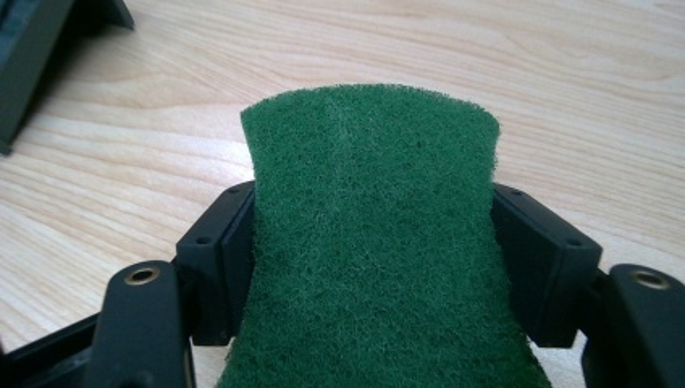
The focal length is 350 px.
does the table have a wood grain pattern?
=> yes, it has a light wood grain look.
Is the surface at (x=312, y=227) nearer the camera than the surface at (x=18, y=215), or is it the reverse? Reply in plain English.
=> Between the surface at (x=312, y=227) and the surface at (x=18, y=215), the one more in the foreground is the surface at (x=312, y=227).
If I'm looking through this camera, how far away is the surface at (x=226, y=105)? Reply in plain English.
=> Relative to the camera, the surface at (x=226, y=105) sits at a depth of 6.4 inches.
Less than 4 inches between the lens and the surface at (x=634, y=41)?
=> No.
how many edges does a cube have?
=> twelve edges
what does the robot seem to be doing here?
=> it seems to be gripping or picking up a green scouring pad.
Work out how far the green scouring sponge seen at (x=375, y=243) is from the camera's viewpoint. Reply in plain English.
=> In this image, the depth of the green scouring sponge seen at (x=375, y=243) is roughly 3.2 inches.
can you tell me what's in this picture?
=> a black gripper has a rough green scouring pad between its fingers over a light wooden surface, with part of a dark object in the top left corner.
